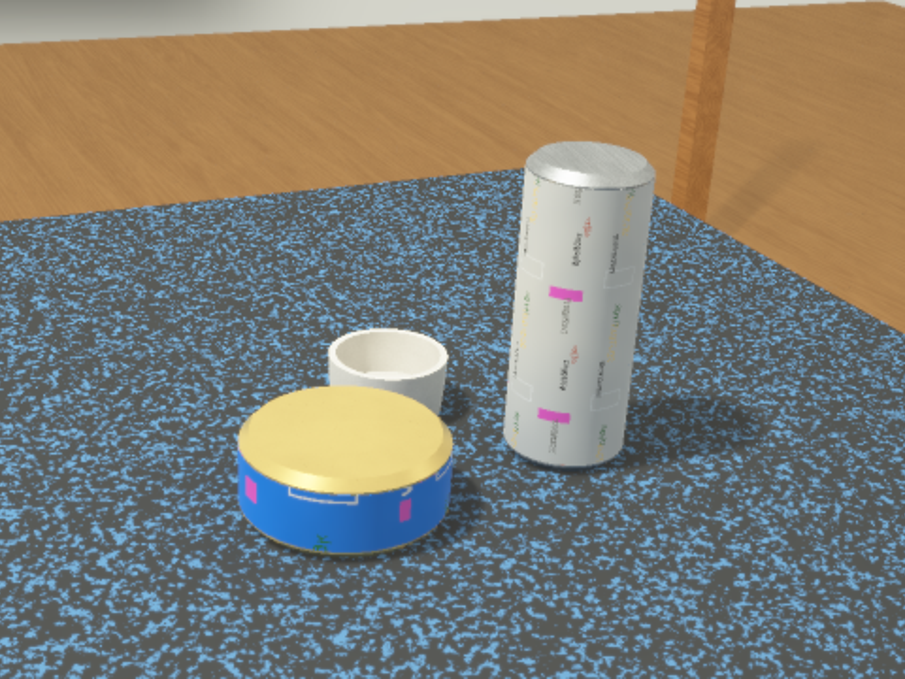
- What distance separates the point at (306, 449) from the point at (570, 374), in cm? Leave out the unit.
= 11.7
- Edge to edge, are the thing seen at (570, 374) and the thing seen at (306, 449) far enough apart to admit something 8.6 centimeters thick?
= No
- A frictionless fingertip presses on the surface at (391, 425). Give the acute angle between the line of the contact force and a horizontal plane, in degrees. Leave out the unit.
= 90
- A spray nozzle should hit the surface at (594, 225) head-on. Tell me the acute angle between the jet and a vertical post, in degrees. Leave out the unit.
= 90
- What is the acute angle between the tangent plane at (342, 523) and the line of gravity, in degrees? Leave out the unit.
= 0
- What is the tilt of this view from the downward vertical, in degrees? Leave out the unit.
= 65
